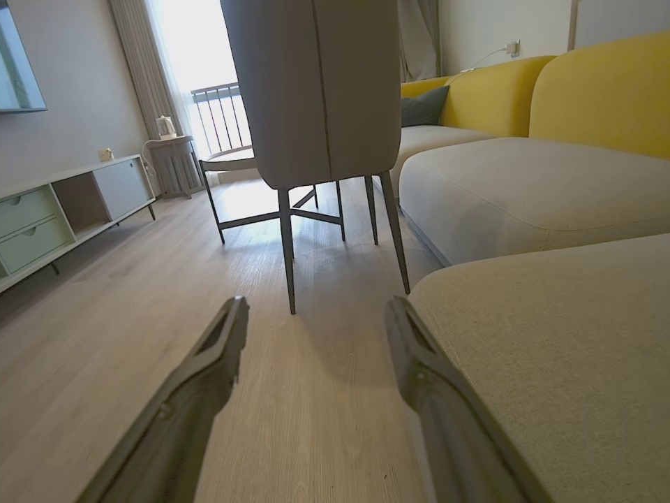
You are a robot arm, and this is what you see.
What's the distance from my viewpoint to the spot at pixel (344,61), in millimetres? Its depth is about 812 mm.
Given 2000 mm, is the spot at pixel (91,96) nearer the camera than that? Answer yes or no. No.
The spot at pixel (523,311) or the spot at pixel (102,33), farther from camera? The spot at pixel (102,33) is the more distant one.
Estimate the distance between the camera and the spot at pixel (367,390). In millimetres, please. Its depth is about 795 mm.
